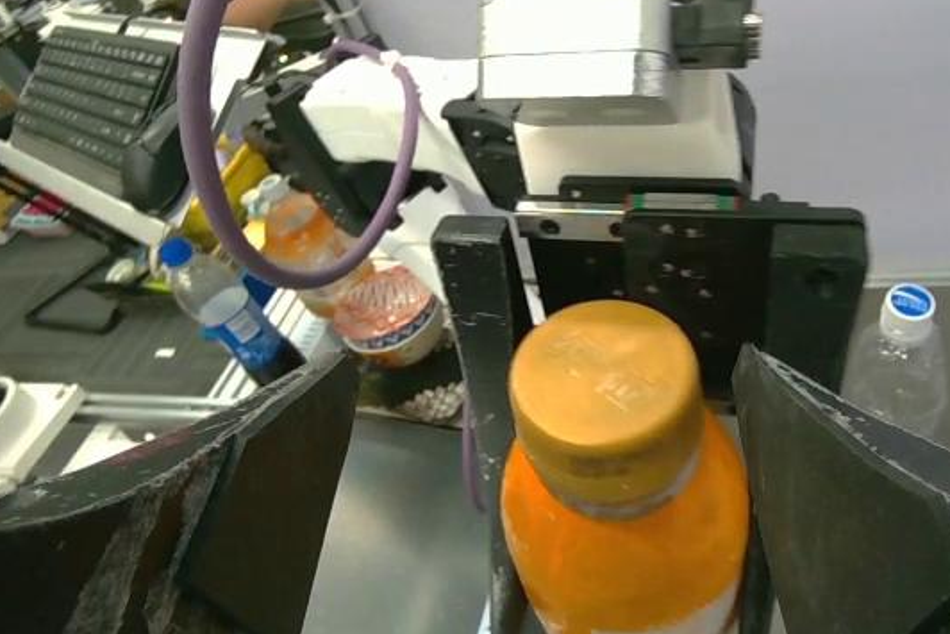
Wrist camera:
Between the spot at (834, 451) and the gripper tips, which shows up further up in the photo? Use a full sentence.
The gripper tips are further up in the photo.
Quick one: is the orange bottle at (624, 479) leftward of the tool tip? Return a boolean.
False
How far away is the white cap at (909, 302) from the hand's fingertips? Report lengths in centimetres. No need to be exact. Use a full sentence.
The white cap at (909, 302) sits 38 centimetres from the gripper's fingertips.
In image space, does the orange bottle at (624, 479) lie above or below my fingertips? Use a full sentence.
In the image, the orange bottle at (624, 479) is below the fingertips.
